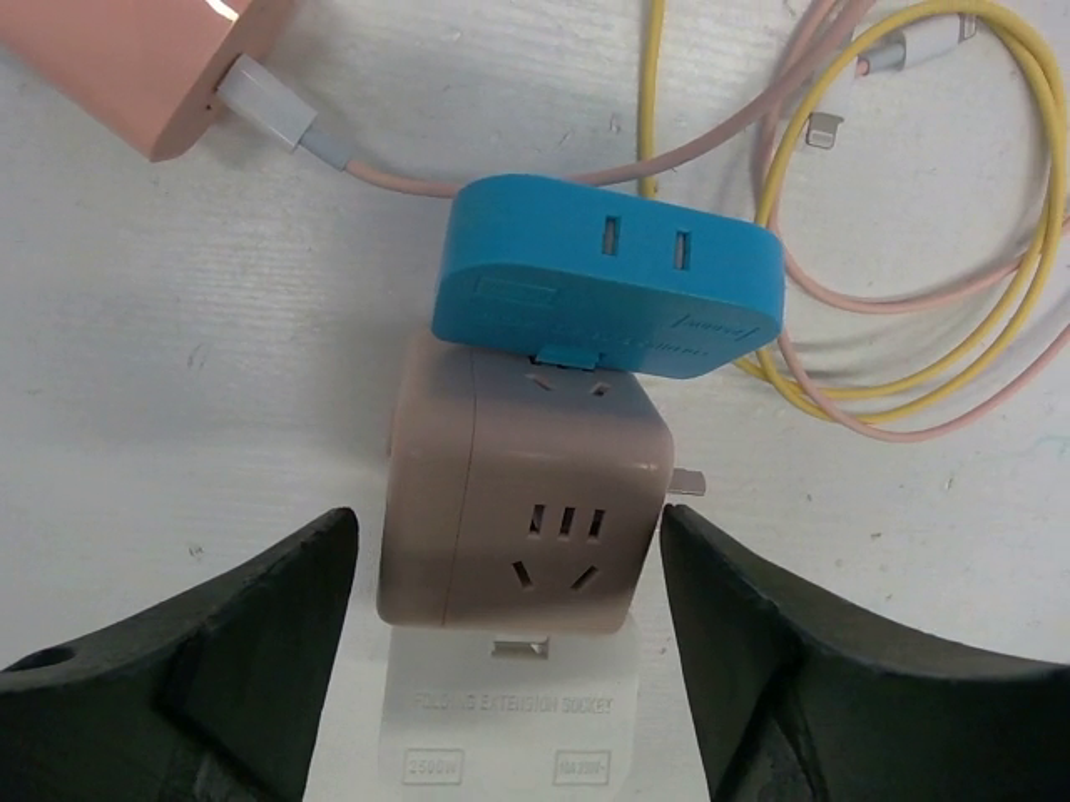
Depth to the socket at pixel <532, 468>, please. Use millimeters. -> 115 mm
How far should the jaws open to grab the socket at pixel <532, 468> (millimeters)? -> 51 mm
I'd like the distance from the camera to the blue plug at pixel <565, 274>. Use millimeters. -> 102 mm
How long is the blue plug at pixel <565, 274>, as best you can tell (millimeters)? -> 57 mm
